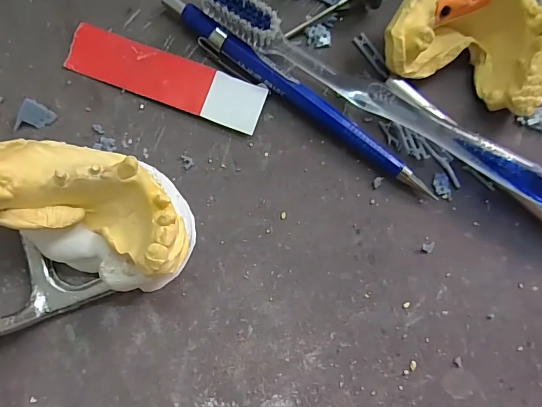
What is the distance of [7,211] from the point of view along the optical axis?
0.411 feet

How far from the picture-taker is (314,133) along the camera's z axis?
0.181 m

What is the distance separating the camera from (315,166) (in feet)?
0.583

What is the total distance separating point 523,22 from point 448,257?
97 millimetres

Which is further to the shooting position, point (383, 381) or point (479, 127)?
point (479, 127)

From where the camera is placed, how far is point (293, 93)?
17.5 centimetres

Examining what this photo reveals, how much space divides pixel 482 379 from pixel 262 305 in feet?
0.309

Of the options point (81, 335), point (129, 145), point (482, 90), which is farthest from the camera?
point (482, 90)

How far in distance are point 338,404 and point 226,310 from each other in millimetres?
57

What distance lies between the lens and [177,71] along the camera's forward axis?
0.573ft

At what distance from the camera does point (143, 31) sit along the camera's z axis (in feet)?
0.593

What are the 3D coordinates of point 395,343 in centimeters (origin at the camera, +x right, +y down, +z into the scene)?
(5.0, 5.7, 16.5)

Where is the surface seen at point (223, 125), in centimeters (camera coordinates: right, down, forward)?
(-2.1, -3.2, 17.4)

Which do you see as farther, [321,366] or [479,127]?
[479,127]

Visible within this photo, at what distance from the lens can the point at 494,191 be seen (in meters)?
0.185

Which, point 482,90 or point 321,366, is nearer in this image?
point 321,366

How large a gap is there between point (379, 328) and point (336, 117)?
8.8 centimetres

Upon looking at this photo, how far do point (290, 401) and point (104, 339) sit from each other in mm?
76

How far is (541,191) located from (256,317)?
0.122 meters

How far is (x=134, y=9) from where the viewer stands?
18.2 cm

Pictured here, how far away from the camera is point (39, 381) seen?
140mm

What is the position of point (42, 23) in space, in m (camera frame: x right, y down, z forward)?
(-0.097, -0.076, 0.174)

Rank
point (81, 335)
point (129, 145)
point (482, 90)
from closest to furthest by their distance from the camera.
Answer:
point (81, 335)
point (129, 145)
point (482, 90)
